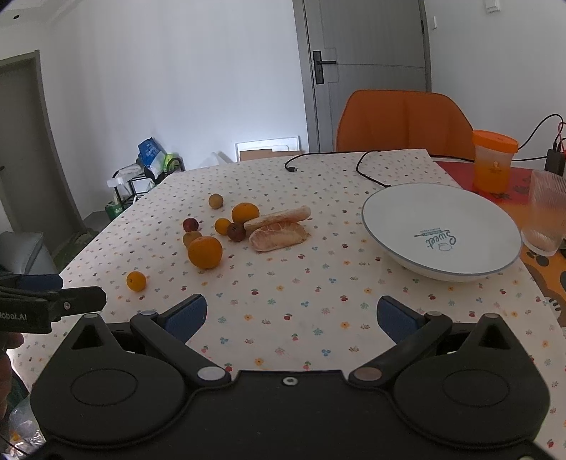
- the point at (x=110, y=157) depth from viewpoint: 1.982m
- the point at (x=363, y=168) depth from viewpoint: 0.521m
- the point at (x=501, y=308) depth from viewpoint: 0.186m
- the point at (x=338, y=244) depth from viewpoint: 0.316m
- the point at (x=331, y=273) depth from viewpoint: 0.274m
